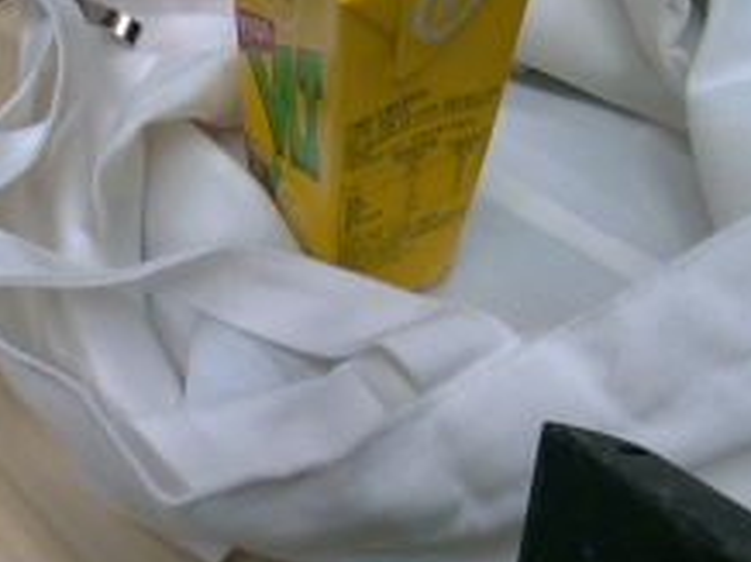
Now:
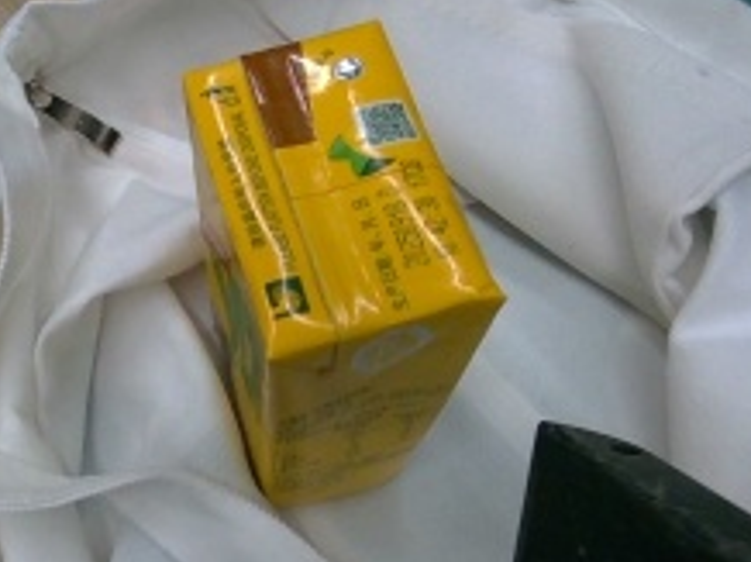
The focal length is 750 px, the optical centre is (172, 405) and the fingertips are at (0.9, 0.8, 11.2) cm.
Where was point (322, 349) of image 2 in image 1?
out of view
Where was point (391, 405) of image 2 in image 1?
[444, 124]
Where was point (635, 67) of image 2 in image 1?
out of view
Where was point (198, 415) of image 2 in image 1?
[251, 225]
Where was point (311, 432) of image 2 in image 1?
[374, 156]
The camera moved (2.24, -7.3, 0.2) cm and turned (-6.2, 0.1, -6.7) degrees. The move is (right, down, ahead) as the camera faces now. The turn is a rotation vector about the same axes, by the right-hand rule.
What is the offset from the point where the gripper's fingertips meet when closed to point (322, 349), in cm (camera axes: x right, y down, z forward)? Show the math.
In image 1: out of view, so can't triangulate
Depth by eye ≈ 12.1 cm
Right of the camera = (x − centre x) × depth / focal length = (322 − 172) × 12.1 / 750 = 2.4 cm
Down from the camera = (y − centre y) × depth / focal length = (349 − 405) × 12.1 / 750 = -0.9 cm
From the fingertips = (right, down, depth) − fingertips = (2.4, -0.9, 12.1) − (0.9, 0.8, 11.2) = (1.5, -1.7, 0.9) cm
Is that point where the fingertips would close? maybe
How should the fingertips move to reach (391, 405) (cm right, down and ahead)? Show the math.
In image 1: (444, 124)
Lens distortion: small
Without the rotation = (444, 124) rotated by (6.2, -0.1, 6.7) degrees = (492, 64)
Shift in y = 64 − 405 = -341 px
Pixels from centre = 64 − 405 = -341 px
Depth = (focal length × move down − pixels from centre × move ahead) / shift = (750 × (-7.3) − (-341) × 0.2) / (-341) = (-5475 − (-68.2)) / (-341) = -5406.8 / (-341) = 15.9 cm
Right of the camera = (x − centre x) × depth / focal length = (391 − 172) × 15.9 / 750 = 4.6 cm
Down from the camera = (y − centre y) × depth / focal length = (405 − 405) × 15.9 / 750 = 0.0 cm
From the fingertips = (right, down, depth) − fingertips = (4.6, 0.0, 15.9) − (0.9, 0.8, 11.2) = (3.7, -0.8, 4.7) cm
Is that point where the fingertips would close? no
